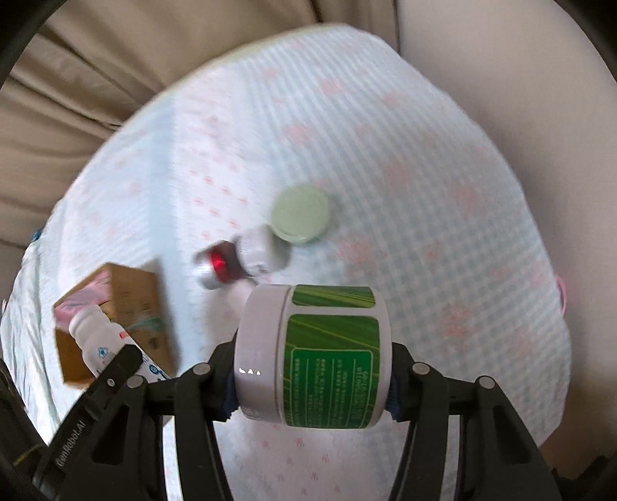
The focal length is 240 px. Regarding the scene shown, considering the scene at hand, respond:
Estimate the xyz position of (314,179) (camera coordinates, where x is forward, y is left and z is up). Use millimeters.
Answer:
(309, -7, 111)

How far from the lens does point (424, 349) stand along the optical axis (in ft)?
0.783

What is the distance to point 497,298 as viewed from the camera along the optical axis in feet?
0.754

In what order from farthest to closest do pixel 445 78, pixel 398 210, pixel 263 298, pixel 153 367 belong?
1. pixel 445 78
2. pixel 398 210
3. pixel 153 367
4. pixel 263 298

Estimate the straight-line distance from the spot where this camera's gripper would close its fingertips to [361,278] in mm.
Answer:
156

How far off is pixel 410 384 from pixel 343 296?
0.044 metres

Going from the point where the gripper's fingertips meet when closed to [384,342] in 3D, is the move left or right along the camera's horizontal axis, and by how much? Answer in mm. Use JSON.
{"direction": "right", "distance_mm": 25}

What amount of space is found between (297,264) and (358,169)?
5.98 inches

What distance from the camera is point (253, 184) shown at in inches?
12.92

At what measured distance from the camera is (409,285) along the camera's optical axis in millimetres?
258

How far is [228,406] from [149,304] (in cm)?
31.0

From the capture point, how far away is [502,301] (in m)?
0.227

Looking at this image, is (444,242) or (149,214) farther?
(149,214)

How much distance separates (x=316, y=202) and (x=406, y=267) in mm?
129

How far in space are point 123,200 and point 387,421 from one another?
2.036ft

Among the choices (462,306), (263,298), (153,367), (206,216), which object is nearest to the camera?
(263,298)

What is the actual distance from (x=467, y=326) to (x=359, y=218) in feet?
0.625

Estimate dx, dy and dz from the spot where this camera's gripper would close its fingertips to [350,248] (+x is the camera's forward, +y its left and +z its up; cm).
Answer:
(15.3, -4.7, 5.1)

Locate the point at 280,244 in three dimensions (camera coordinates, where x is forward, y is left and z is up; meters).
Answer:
(0.290, 0.035, 0.021)

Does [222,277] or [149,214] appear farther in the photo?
[149,214]

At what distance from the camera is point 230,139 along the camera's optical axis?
1.171ft

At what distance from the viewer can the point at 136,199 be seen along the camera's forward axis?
1.255 feet

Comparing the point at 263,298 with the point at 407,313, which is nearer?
the point at 263,298

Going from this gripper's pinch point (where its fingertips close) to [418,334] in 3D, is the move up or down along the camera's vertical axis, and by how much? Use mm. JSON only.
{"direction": "down", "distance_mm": 48}

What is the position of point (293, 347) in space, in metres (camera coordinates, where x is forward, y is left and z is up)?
(0.078, 0.006, -0.029)

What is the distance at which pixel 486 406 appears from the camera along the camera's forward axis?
5.0 cm

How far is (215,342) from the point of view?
0.967 feet
